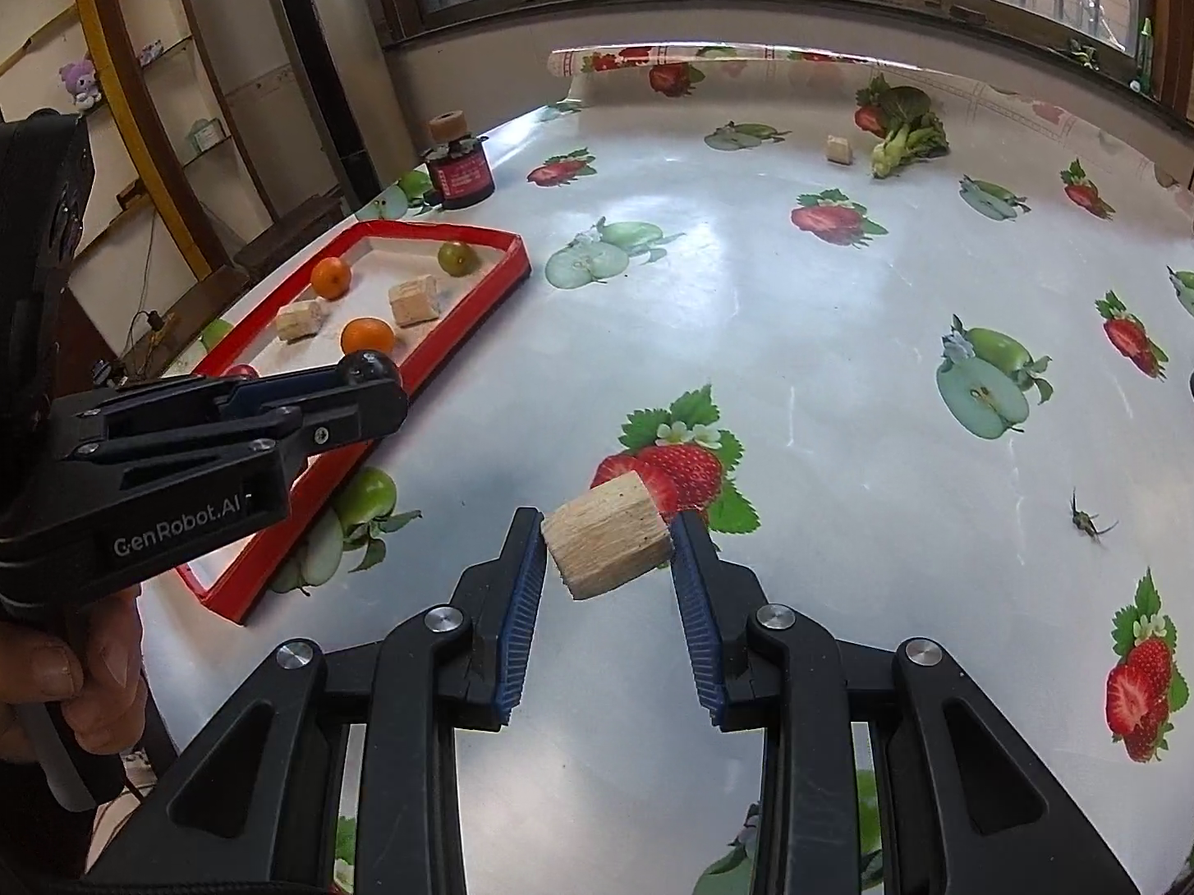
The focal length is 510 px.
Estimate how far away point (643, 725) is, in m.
0.151
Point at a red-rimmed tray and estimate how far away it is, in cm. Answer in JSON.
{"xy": [383, 251], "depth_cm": 41.2}
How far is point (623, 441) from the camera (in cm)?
23.7
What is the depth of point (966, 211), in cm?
33.0
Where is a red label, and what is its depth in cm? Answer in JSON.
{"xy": [461, 177], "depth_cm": 42.7}
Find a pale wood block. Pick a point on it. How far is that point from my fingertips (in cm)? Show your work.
Where the fingertips would meet: at (608, 532), depth: about 12.9 cm
Pale wood block: at (602, 537), depth: about 10.8 cm
Forward = object depth - fingertip depth = 10.8 - 12.9 = -2.1 cm
Right of the fingertips: about -0.2 cm
Down from the fingertips: about -0.5 cm
Distance = sqrt(forward^2 + right^2 + down^2) = sqrt((-2.1)^2 + (-0.2)^2 + (-0.5)^2) = 2.2 cm
